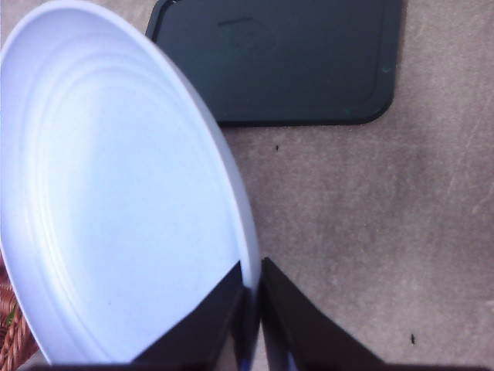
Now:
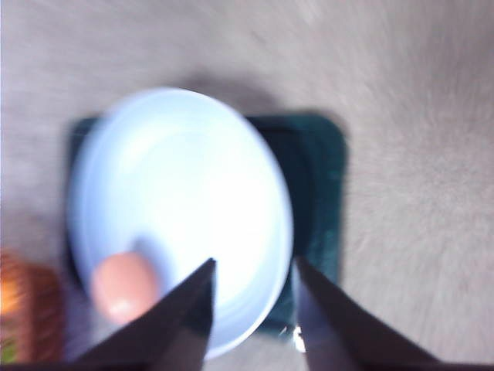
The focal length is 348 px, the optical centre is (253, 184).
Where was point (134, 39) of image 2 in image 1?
out of view
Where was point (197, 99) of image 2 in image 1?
out of view
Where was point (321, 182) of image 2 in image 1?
out of view
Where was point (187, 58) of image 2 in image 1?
out of view
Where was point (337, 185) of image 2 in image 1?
out of view
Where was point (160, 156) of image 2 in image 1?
out of view
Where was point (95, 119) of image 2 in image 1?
out of view
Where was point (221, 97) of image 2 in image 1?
out of view
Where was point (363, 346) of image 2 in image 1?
on the gripper
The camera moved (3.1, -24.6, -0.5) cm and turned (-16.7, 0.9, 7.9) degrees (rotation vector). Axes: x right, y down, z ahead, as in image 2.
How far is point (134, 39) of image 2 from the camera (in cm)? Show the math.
Same point in image 1: out of view, so can't triangulate
Depth by eye ≈ 29.8 cm
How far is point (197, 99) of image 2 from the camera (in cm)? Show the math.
Same point in image 1: out of view, so can't triangulate
Depth by eye ≈ 23.3 cm
